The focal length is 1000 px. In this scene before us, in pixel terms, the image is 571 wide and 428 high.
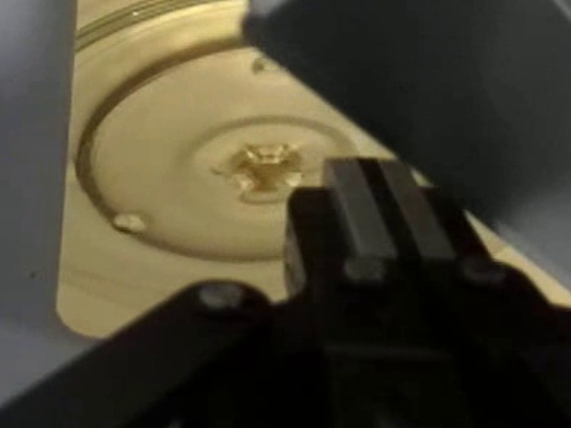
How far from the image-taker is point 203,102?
1.412ft

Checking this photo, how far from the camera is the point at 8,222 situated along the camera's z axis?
238 millimetres

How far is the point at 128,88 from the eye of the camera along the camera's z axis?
42.0 cm

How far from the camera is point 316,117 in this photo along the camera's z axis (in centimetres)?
44.5

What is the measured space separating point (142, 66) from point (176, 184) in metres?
0.081

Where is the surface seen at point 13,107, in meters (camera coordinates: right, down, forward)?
(-0.072, -0.028, 0.256)

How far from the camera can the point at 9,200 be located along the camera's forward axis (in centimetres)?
24.1

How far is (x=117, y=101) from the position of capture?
426 millimetres

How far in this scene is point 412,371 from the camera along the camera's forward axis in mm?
104

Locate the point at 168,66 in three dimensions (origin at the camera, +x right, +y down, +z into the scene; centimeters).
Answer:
(-4.9, -6.2, 41.1)

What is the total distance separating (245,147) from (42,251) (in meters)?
0.228

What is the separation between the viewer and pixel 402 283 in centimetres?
12.6

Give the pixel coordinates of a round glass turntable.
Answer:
(185, 156)
